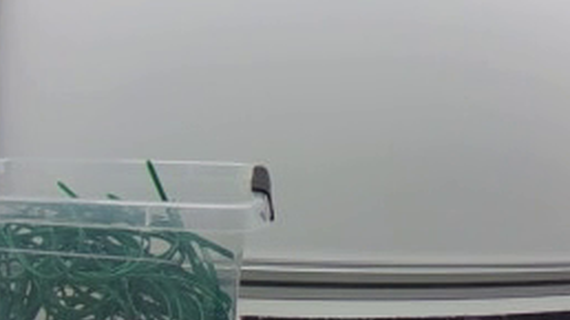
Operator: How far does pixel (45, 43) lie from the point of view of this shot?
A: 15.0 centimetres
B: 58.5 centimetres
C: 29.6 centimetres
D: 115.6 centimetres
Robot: B
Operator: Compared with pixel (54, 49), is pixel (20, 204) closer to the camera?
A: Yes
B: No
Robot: A
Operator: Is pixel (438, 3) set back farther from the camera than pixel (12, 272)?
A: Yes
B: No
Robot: A
